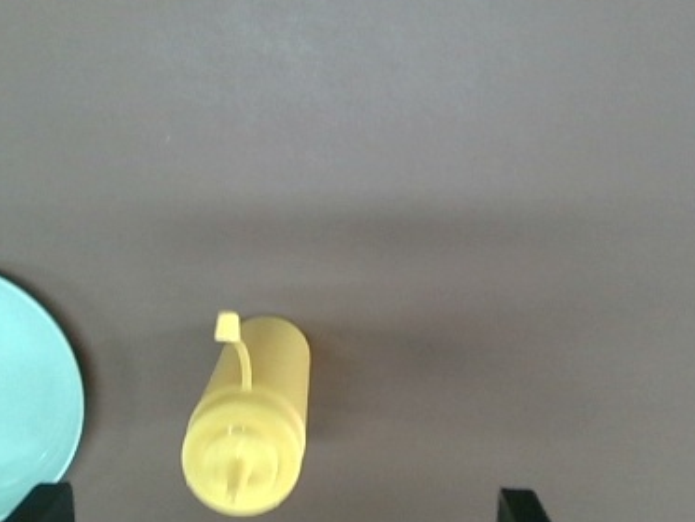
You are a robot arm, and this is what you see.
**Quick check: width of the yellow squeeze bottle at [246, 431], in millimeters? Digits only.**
57

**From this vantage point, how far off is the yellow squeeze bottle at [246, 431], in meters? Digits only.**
0.361

